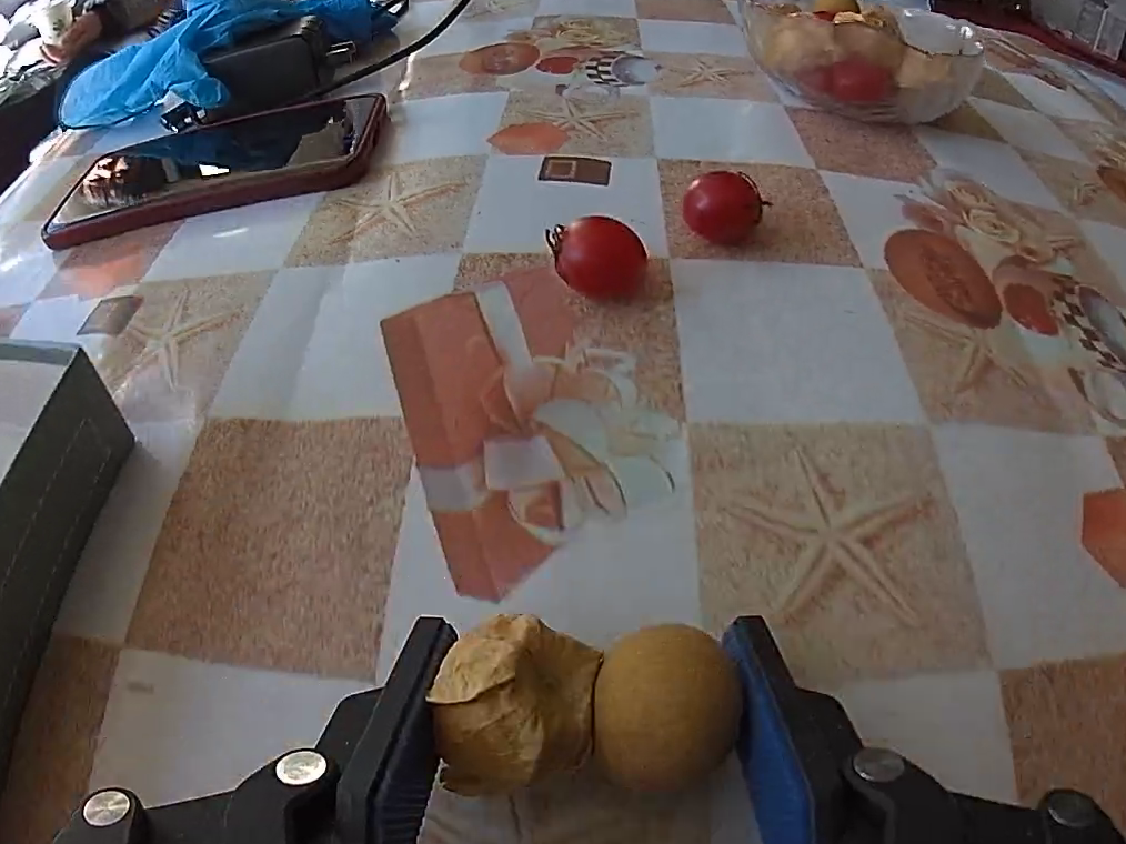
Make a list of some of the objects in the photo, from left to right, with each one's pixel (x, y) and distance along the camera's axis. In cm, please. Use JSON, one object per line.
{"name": "smartphone", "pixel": [294, 150], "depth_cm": 23.8}
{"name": "red gift box", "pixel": [521, 434], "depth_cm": 15.7}
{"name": "red cherry tomato", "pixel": [595, 255], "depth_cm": 17.3}
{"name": "red cherry tomato", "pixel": [723, 207], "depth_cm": 19.1}
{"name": "red cherry tomato", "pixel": [852, 80], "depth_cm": 24.6}

